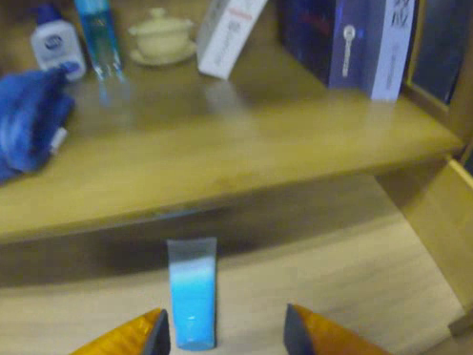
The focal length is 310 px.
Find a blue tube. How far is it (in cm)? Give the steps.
Location: (193, 293)
Edges: (170, 296), (217, 293)
Span in the image = √((217 − 170)² + (296 − 293)²) = 47 px
Real span ≈ 4.0 cm
Depth = focal length × real span ÷ span in the image = 310 × 4.0 ÷ 47 = 26.4 cm
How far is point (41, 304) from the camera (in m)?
0.261
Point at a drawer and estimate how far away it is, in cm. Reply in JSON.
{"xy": [69, 307], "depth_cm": 25.9}
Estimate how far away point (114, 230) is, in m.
0.327
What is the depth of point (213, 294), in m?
0.250
